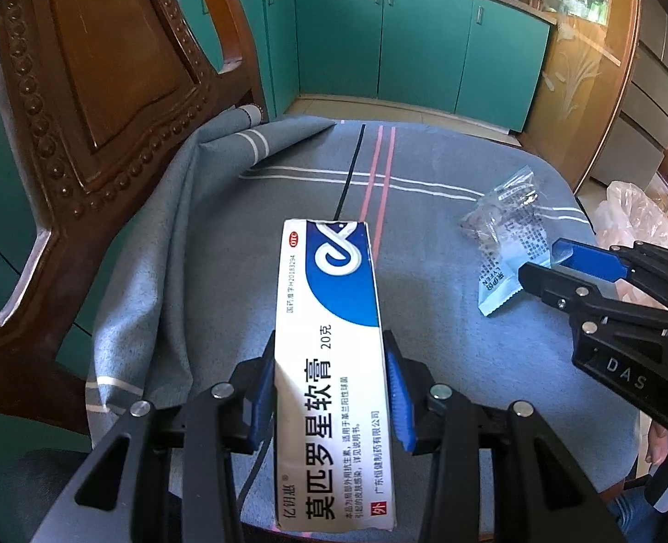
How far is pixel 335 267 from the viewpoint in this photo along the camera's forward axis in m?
0.120

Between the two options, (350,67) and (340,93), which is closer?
(350,67)

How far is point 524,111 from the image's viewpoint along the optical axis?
1.101 meters

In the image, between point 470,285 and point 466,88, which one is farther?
point 466,88

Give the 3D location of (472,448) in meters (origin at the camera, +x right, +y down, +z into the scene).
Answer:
(0.034, 0.044, 0.053)

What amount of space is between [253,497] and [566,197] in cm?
38.0

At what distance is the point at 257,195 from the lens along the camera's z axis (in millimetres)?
240

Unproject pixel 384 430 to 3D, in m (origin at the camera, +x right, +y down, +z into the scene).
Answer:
(0.017, 0.054, 0.085)

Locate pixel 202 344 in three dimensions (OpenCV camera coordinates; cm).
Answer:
(-8.1, 4.5, 15.7)

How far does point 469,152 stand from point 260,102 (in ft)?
0.849

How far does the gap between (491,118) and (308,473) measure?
1704 millimetres

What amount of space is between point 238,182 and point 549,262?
266mm

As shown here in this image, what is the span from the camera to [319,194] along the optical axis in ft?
0.782

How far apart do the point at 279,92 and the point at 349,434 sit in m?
1.338

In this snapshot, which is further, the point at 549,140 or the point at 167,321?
the point at 549,140

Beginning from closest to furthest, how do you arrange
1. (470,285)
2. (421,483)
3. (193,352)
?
1. (421,483)
2. (193,352)
3. (470,285)

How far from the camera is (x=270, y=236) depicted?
0.689ft

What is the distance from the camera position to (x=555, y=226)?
211 millimetres

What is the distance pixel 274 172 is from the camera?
257 millimetres

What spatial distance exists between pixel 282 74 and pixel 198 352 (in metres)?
1.308

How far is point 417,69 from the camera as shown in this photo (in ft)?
3.625

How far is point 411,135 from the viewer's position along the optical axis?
284mm

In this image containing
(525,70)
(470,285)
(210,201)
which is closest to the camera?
(470,285)
